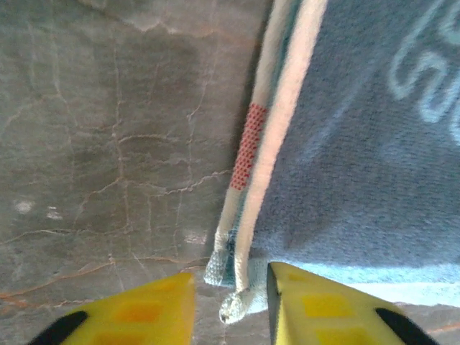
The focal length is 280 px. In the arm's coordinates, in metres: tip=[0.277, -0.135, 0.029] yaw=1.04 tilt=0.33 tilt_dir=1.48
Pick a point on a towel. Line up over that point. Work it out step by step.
Towel: pixel (348, 199)
Going straight down, the gripper lands at: (218, 251)
Offset right in the picture: about 0.052 m
Offset up in the picture: about 0.016 m
Picture right, in the arm's axes = (cos(yaw), sin(yaw)) = (cos(1.04), sin(1.04)) = (0.506, 0.862)
Picture up, in the arm's axes = (-sin(yaw), cos(yaw)) = (-0.862, 0.506)
Move = offset right * picture right + offset up * picture up = 0.052 * (0.506, 0.862) + 0.016 * (-0.862, 0.506) = (0.013, 0.053) m
Target = tip + move = (0.277, -0.135) + (0.013, 0.053) = (0.290, -0.082) m
Distance to move = sqrt(0.013^2 + 0.053^2) = 0.055 m
Lined up already (within 0.02 m)? 0.055 >= 0.02, so no
